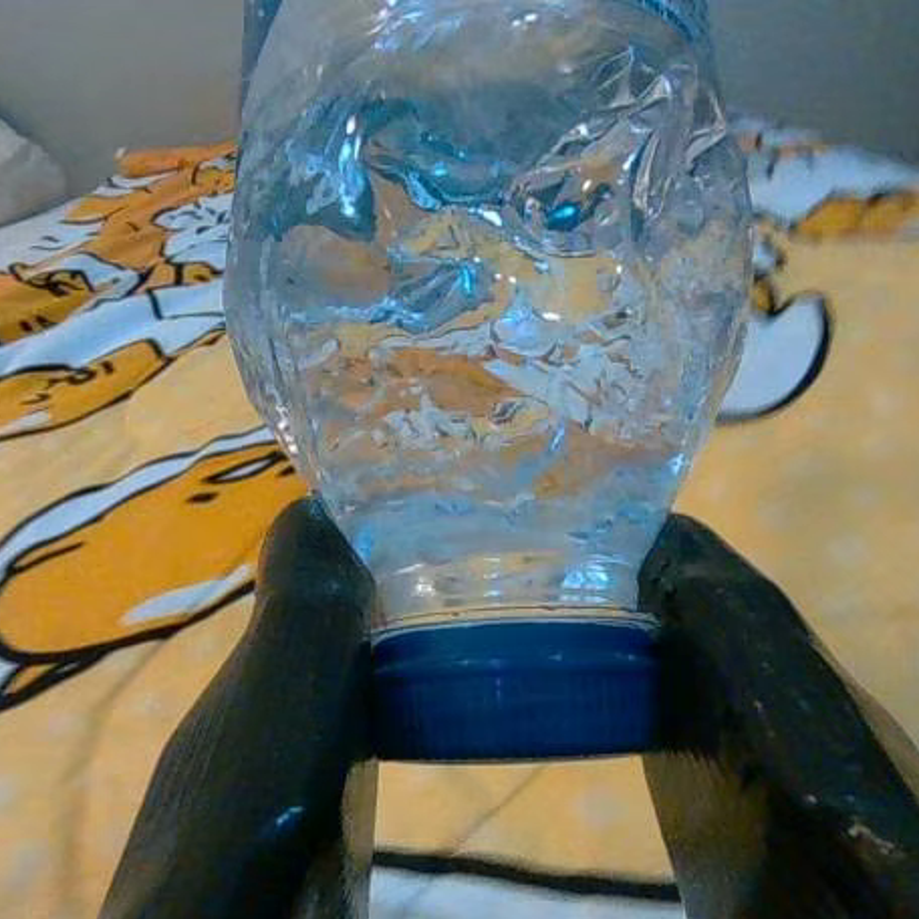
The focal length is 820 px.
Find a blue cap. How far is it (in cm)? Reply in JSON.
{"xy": [514, 688], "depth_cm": 7.0}
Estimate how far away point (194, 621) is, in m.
0.29
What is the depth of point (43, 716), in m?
0.27
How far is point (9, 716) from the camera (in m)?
0.27
